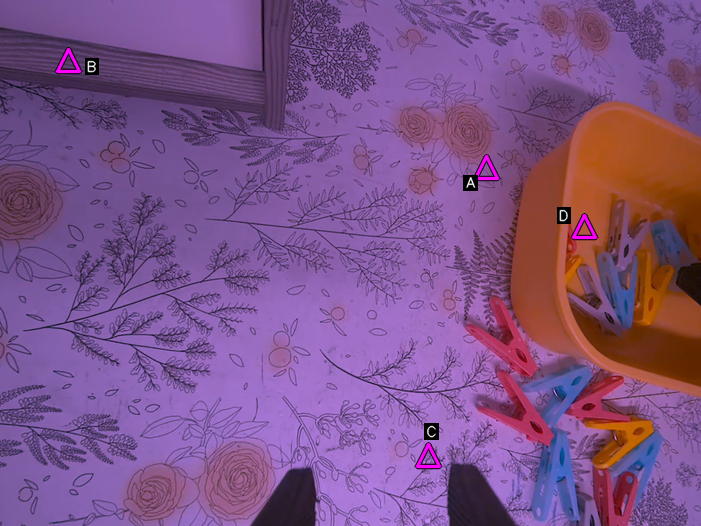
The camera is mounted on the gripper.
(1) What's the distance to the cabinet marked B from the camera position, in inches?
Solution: About 7.8 inches.
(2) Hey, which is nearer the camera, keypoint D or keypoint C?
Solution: Keypoint C is closer to the camera.
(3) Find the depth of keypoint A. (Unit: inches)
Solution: Around 10.7 inches.
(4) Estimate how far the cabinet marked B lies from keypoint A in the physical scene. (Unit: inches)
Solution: ~10.1 inches
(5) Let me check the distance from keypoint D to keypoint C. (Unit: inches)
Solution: That's roughly 7.9 inches.
